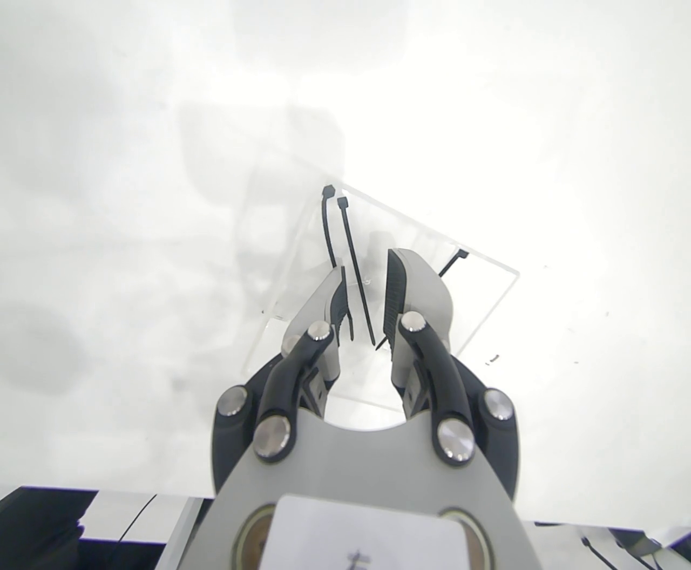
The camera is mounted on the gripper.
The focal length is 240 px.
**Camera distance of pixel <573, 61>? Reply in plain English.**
The estimated depth of pixel <573, 61> from the camera is 4.4 in.

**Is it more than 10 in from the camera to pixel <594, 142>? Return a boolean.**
false

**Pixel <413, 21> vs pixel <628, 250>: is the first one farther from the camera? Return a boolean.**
false

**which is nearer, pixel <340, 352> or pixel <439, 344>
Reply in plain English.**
Between pixel <340, 352> and pixel <439, 344>, the lens is nearest to pixel <439, 344>.

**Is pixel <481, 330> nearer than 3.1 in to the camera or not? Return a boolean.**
false

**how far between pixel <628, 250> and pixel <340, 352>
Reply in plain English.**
The straight-line distance between pixel <628, 250> and pixel <340, 352> is 7.9 in.

